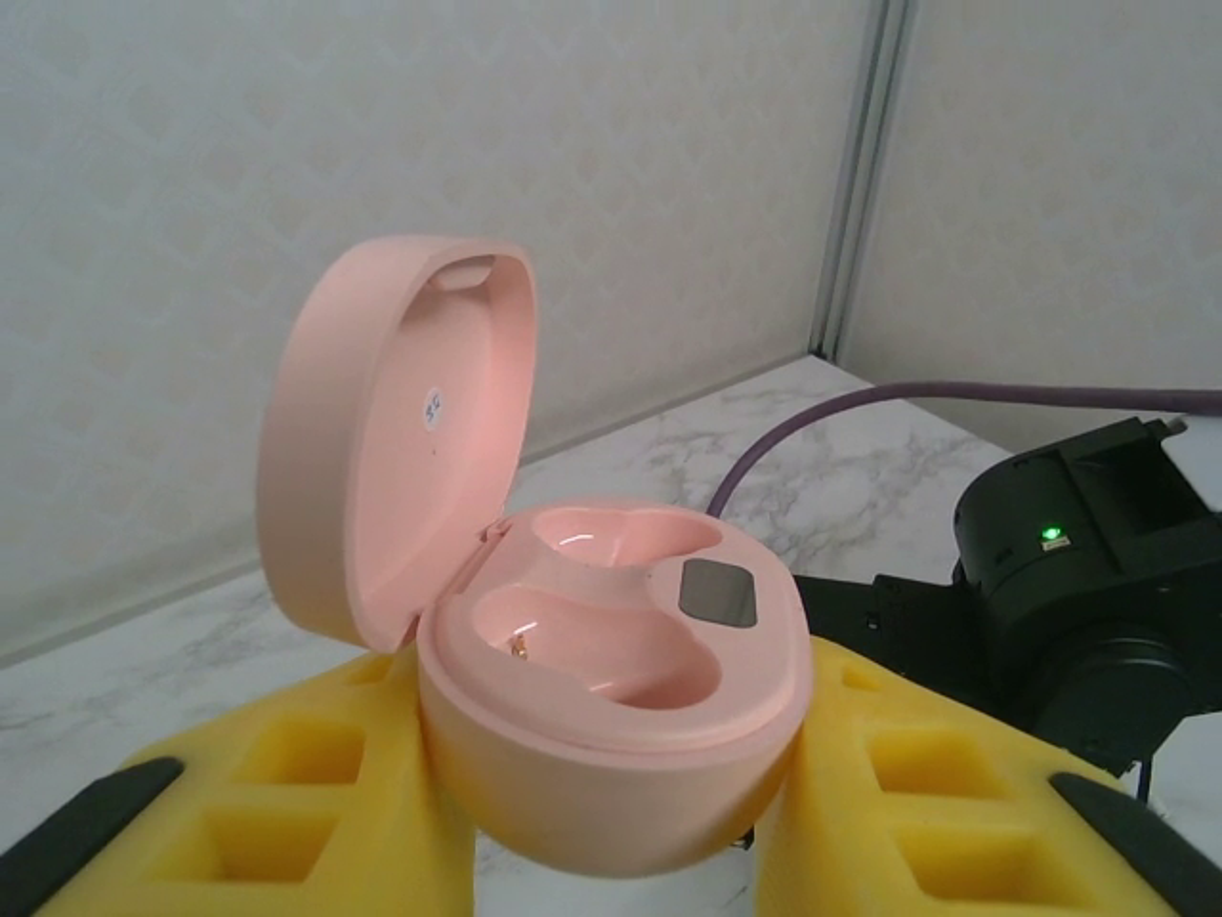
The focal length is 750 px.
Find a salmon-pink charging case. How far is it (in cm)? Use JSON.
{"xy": [613, 648], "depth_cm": 7.6}
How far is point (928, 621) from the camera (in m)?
0.255
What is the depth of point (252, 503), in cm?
60.0
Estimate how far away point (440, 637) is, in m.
0.070
